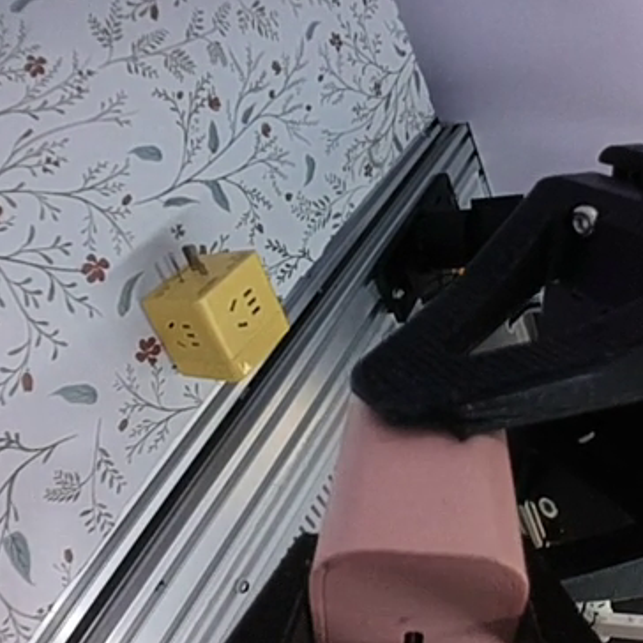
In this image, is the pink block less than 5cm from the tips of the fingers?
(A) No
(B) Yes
(B)
